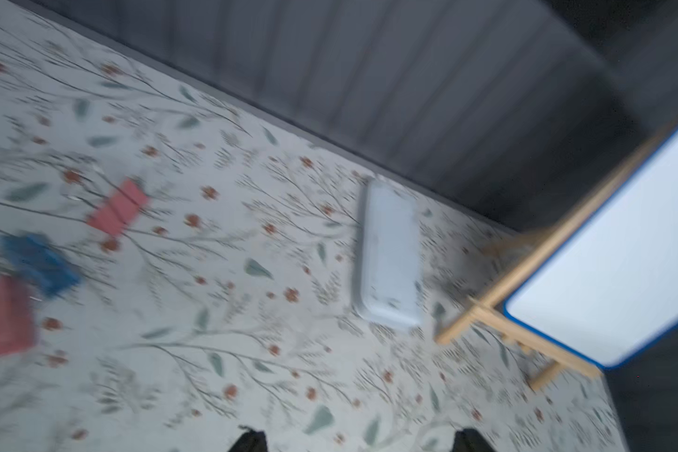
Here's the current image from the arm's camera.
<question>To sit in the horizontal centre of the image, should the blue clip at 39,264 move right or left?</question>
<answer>right</answer>
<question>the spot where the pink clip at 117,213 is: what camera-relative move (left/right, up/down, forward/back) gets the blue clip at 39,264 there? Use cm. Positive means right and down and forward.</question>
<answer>[3.2, -4.4, 4.0]</answer>
